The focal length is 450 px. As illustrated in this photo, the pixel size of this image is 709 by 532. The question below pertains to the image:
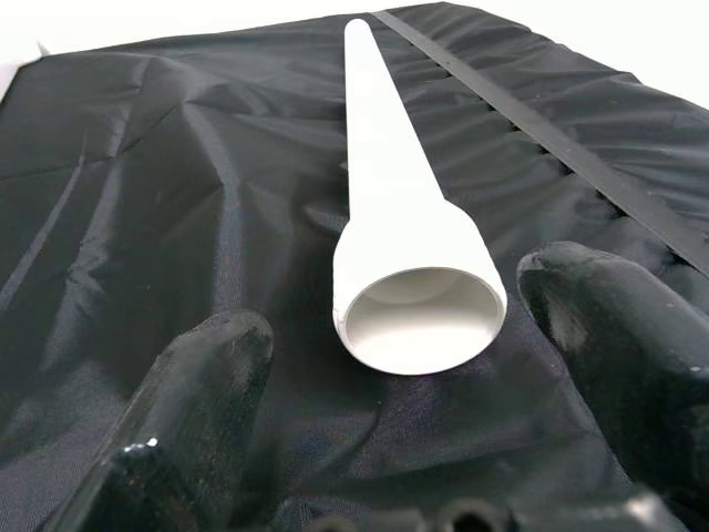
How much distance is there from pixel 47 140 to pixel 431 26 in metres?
0.347

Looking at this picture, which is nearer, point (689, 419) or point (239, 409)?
point (689, 419)

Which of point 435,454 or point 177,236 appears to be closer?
point 435,454

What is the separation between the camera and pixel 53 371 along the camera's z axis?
144mm

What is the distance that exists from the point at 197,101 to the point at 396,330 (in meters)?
0.229

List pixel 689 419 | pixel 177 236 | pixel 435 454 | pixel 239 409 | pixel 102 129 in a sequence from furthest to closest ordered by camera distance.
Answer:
pixel 102 129, pixel 177 236, pixel 435 454, pixel 239 409, pixel 689 419

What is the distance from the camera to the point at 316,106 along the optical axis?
0.297m

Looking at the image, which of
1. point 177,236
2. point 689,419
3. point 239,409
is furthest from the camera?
point 177,236

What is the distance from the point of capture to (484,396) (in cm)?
13.0

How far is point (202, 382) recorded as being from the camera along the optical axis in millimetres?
69

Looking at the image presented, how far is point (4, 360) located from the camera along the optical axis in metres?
0.149

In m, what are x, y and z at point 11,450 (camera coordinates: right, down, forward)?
(-0.095, 0.052, 0.123)

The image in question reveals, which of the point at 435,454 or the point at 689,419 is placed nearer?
the point at 689,419

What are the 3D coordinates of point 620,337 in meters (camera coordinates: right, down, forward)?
(0.040, 0.011, 0.067)

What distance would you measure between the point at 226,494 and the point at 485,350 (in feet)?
0.303

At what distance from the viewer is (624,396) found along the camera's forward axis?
0.223 ft

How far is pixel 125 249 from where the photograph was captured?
189 millimetres

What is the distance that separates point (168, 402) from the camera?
0.063 meters

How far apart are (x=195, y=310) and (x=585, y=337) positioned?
123 mm

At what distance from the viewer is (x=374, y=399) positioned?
13.0 centimetres

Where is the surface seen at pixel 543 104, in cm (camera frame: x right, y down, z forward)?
(11.8, -9.8, 27.8)

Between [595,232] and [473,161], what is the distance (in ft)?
0.252

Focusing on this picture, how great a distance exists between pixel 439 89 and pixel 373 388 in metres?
0.247
